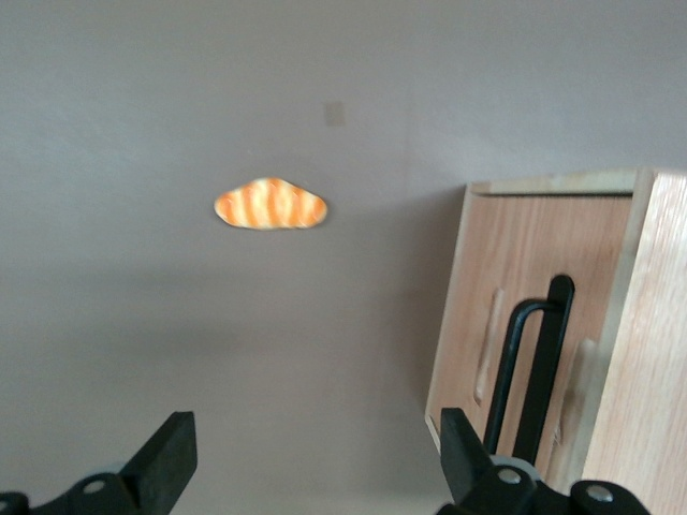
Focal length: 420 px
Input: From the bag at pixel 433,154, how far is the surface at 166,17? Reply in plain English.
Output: The camera can't see the bag from here.
Input: Is there a black handle in view? Write 1 for yes and 0 for no.
Output: 1
Input: How far is the striped orange bread roll from where the picture was taken? Reply in plain English.
Output: Close to 50.4cm.
